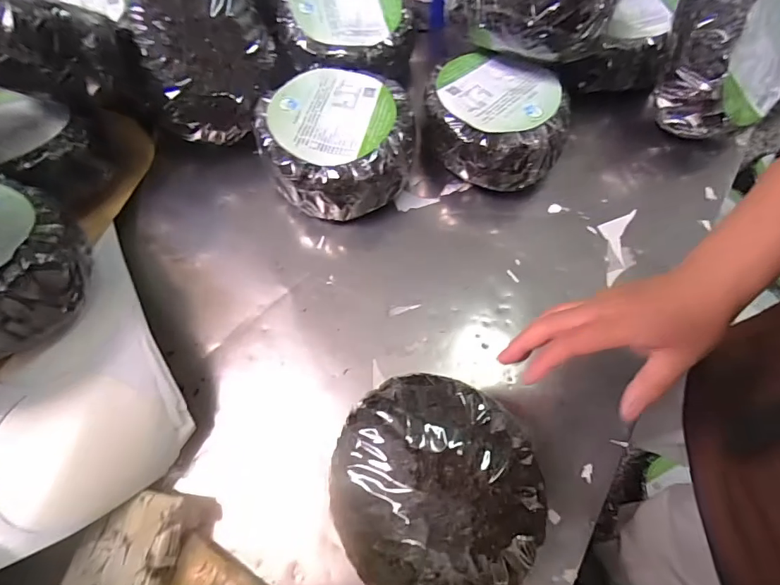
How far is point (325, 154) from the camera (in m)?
0.521
